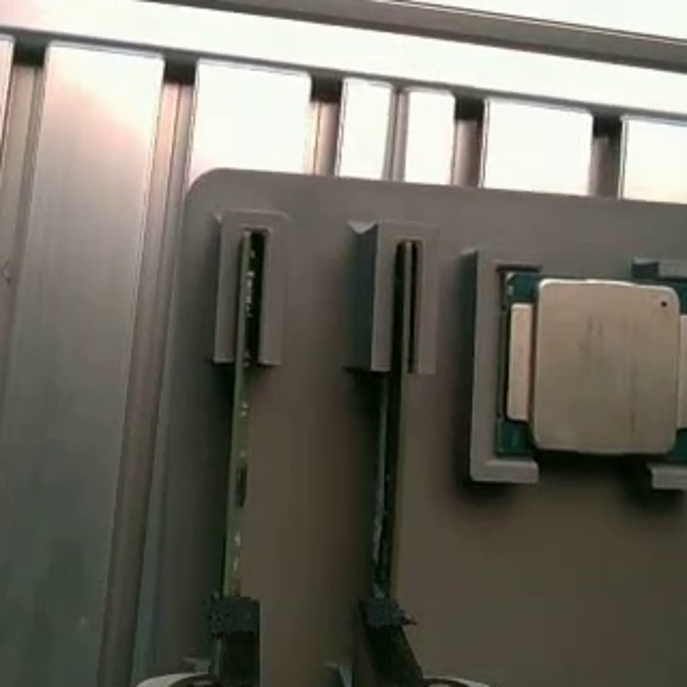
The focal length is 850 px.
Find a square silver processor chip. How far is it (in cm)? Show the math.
Location: (604, 378)
Opposite edges: (602, 454), (608, 282)
Size in the image = sqrt((608 - 602)^2 + (454 - 282)^2) = 172 px
Real size ≈ 4.3 cm
Depth = focal length * real size / size in the image = 850 * 4.3 / 172 = 21.2 cm
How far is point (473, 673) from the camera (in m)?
0.216
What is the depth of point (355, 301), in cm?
22.0
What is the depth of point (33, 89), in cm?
22.8
